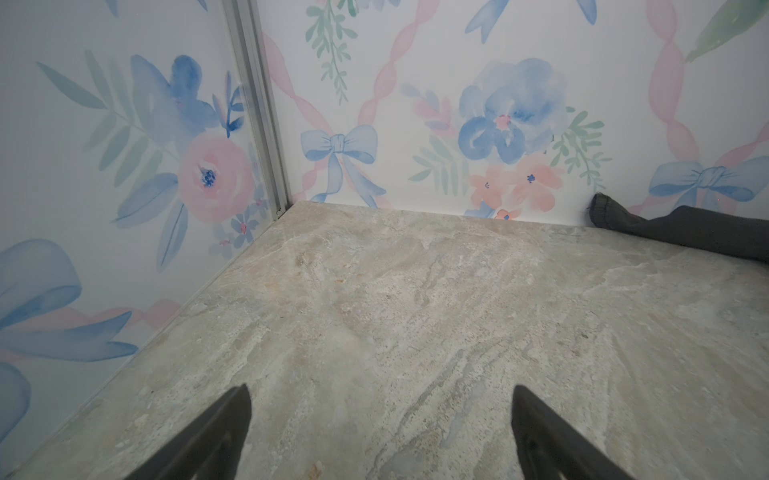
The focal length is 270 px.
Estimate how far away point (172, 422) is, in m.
0.204
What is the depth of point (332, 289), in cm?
32.0
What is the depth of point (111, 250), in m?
0.274
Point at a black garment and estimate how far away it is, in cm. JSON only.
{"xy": [687, 232], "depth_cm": 37.3}
